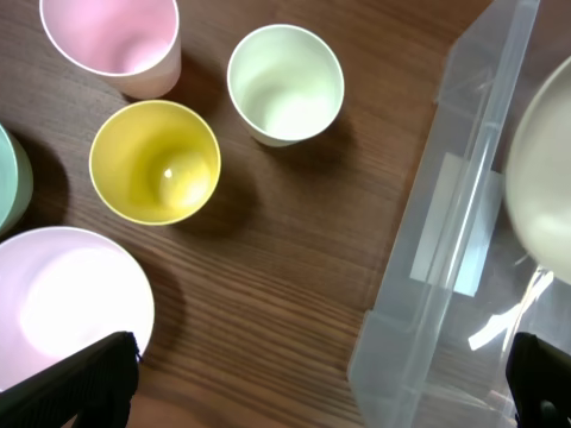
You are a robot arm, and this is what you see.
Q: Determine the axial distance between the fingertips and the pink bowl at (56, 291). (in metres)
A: Still 0.167 m.
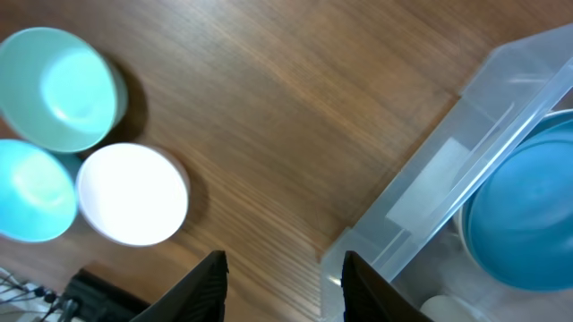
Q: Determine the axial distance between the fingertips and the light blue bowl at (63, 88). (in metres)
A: Still 0.259 m.
